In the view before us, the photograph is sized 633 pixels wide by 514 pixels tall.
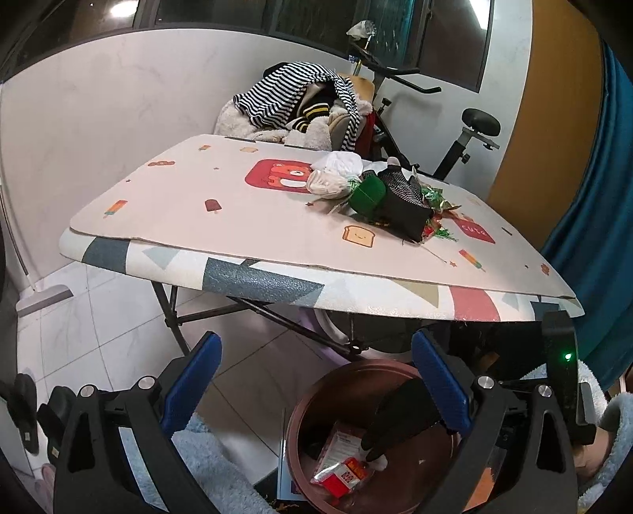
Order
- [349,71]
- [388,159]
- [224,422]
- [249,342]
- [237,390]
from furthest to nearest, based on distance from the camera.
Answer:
[349,71]
[249,342]
[237,390]
[224,422]
[388,159]

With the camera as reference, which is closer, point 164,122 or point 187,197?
point 187,197

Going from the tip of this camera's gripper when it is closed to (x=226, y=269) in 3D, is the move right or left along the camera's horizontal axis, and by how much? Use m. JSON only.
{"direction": "left", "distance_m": 0.086}

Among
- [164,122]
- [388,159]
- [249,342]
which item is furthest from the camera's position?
[164,122]

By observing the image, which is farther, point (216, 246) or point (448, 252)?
point (448, 252)

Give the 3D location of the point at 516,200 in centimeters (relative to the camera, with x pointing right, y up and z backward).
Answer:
(69.7, 21.6, -60.4)

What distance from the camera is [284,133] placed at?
870 mm

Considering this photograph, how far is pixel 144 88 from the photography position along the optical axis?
62.2 cm

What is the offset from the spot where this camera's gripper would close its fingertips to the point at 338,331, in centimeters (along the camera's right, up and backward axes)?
(5.2, -11.6, -39.1)

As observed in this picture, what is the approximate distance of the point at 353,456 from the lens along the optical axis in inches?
14.49

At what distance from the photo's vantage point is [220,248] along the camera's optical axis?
24.5 cm

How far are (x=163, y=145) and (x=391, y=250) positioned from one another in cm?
110.4

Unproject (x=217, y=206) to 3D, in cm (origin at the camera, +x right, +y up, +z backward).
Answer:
(-13.4, 7.8, -31.1)

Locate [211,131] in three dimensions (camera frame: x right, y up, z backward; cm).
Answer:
(-50.6, 64.9, -99.3)

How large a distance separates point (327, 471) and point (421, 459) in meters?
0.183

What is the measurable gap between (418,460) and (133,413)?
0.470 m

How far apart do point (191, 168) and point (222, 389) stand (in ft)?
1.810

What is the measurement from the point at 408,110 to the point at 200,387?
1665mm

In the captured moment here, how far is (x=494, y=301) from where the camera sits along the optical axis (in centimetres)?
25.8

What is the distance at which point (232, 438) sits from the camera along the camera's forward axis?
465mm

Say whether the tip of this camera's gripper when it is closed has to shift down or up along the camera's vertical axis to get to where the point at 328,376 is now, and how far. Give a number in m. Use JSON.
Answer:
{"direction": "down", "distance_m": 0.123}

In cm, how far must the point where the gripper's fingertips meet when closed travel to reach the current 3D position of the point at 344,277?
12.2

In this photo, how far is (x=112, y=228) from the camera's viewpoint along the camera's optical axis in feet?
0.772

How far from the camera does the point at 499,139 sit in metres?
0.916

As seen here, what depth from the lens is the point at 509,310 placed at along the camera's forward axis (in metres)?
0.252

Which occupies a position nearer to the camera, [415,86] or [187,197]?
[187,197]

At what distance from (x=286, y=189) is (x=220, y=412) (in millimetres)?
561
